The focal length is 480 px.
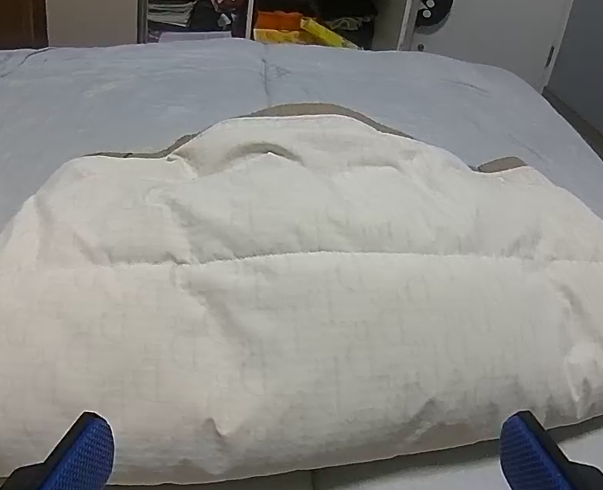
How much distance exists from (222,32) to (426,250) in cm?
161.5

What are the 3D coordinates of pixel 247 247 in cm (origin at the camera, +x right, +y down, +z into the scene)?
(-3.0, 0.1, 26.5)

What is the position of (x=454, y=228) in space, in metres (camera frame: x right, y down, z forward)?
(0.098, -0.012, 0.294)

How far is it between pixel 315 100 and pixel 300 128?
40.2 cm

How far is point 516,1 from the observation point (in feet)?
6.151

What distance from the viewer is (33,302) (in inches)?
9.06

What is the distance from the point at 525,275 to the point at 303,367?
0.159 meters

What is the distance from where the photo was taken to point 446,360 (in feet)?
0.780

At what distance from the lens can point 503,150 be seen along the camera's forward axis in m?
0.689

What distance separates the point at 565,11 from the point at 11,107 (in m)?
2.362

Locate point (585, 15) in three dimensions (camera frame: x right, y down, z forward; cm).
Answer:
(133.7, -112.8, 177.0)

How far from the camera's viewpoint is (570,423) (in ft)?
0.877

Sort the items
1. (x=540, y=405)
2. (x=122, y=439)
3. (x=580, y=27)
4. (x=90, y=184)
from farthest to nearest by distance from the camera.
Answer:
(x=580, y=27)
(x=90, y=184)
(x=540, y=405)
(x=122, y=439)

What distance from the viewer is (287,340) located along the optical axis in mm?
236

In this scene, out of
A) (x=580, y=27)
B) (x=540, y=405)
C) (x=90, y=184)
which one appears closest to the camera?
(x=540, y=405)

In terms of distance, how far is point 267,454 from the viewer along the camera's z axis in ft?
0.731

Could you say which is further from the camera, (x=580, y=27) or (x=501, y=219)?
(x=580, y=27)

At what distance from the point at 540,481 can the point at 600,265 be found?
0.293 metres

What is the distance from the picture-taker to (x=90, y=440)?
3.65 inches

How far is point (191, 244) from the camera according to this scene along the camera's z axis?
26.7 centimetres

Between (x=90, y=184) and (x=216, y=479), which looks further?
(x=90, y=184)

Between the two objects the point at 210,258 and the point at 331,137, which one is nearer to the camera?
the point at 210,258

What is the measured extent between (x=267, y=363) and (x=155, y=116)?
0.526 metres
